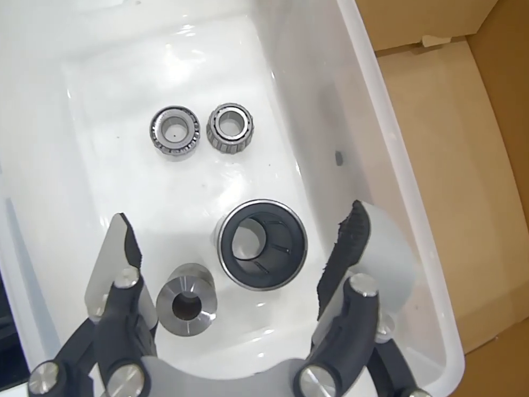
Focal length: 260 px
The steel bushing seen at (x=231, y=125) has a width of 35 mm.
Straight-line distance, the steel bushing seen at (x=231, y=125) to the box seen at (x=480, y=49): 253 mm.
